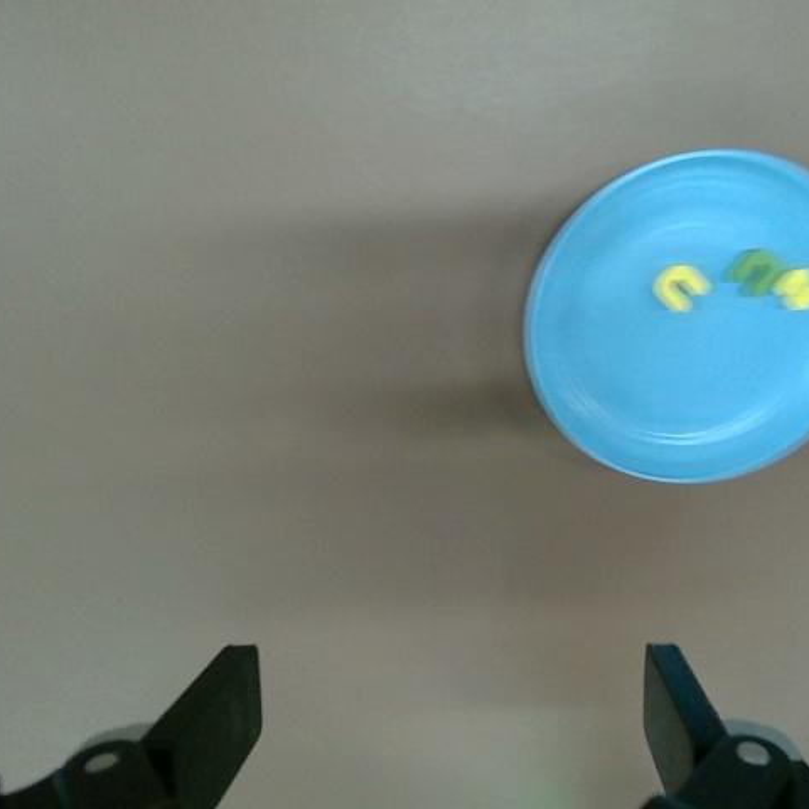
Which direction and how far sideways to align the fingertips with the blue plate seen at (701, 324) (cm)? Return JSON. Count right as positive.
=> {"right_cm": 13.4}
How far is the blue plate from the tool's pointing line, up or down, in the wrist camera image (cm)? Return JSON. Count up as positive.
=> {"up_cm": 9.4}
